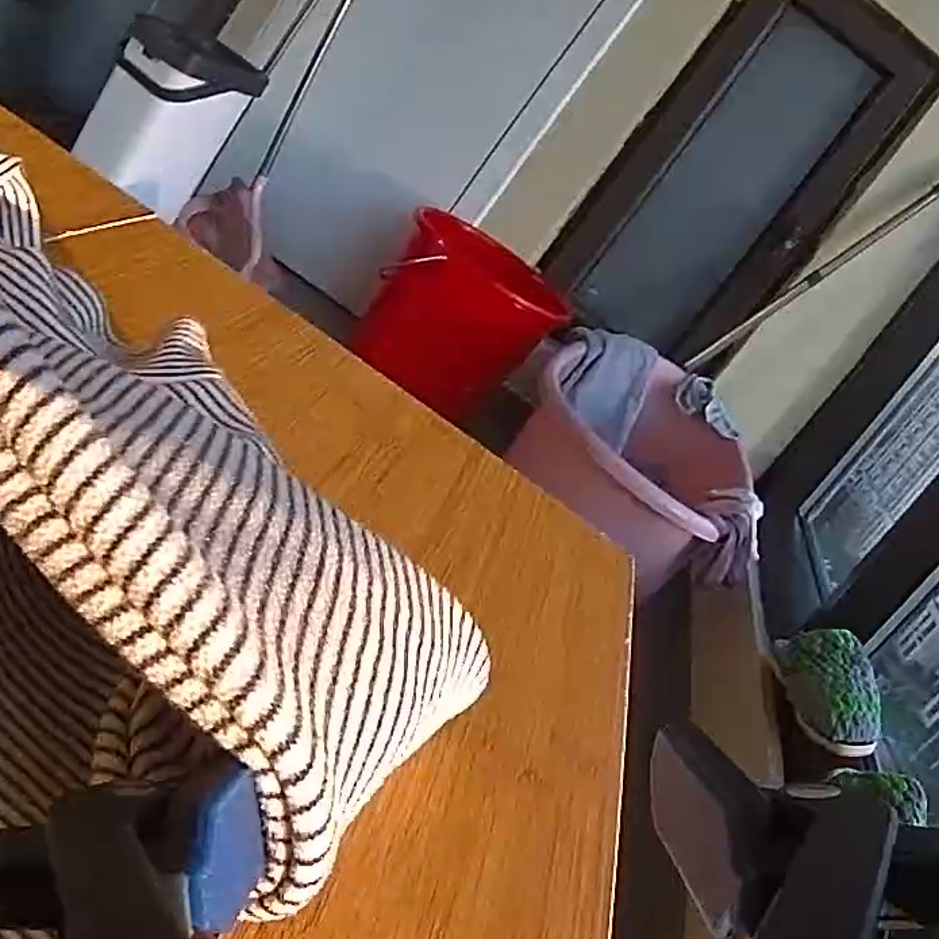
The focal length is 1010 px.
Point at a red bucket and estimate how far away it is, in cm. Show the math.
Location: (455, 312)
Endpoints: (387, 270), (518, 363)
Size in the image = √((518 − 387)² + (363 − 270)²) = 161 px
Physical size ≈ 28.8 cm
Distance = focal length × physical size / size in the image = 1010 × 28.8 / 161 = 180.7 cm
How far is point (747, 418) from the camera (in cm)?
200.6
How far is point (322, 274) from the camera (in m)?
2.054
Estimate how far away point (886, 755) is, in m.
1.129
